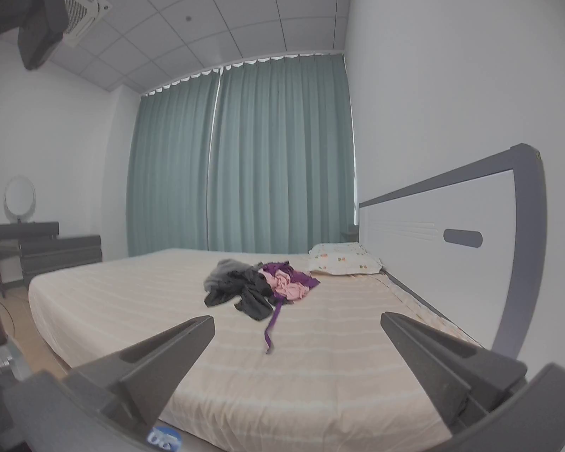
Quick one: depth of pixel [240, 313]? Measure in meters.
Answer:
Depth: 0.585 m.
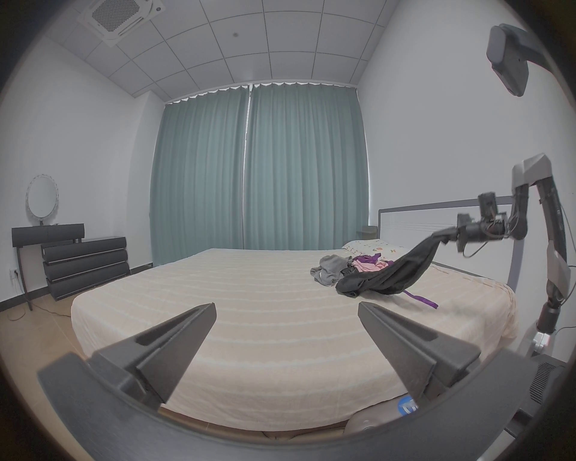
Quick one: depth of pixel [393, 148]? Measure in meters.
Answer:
Depth: 1.325 m.
